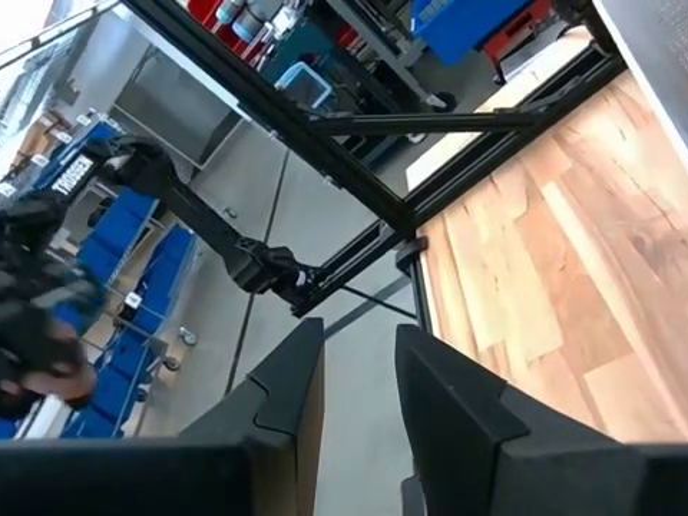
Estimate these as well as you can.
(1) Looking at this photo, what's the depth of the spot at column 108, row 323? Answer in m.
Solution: around 3.422 metres
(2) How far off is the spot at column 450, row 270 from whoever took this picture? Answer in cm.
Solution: around 60.8 centimetres
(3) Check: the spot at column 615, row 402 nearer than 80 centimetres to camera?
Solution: yes
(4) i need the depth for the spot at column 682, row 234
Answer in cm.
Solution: around 40.5 centimetres
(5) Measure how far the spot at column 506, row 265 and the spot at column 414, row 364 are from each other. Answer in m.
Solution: around 0.481 metres
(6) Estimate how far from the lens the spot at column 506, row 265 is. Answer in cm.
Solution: around 53.9 centimetres
